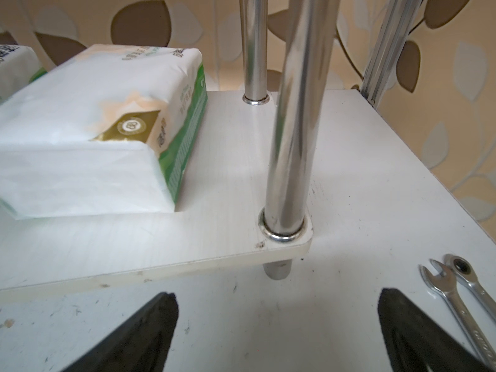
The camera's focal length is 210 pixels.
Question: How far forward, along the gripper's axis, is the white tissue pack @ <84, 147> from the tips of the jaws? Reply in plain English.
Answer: 3.1 centimetres ahead.

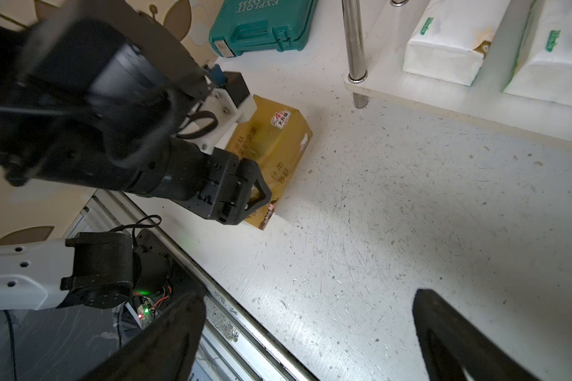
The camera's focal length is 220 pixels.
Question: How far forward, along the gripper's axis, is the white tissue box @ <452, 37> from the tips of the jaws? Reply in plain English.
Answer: 24.5 centimetres ahead.

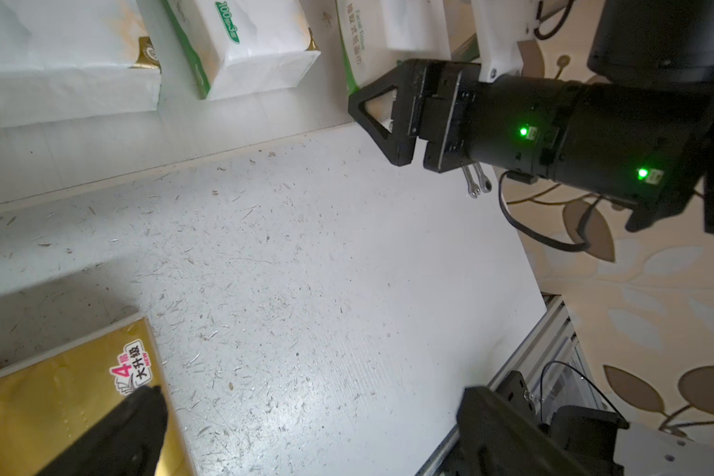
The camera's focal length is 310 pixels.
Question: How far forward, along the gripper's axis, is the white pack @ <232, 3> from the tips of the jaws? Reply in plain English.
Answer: 18.3 centimetres ahead.

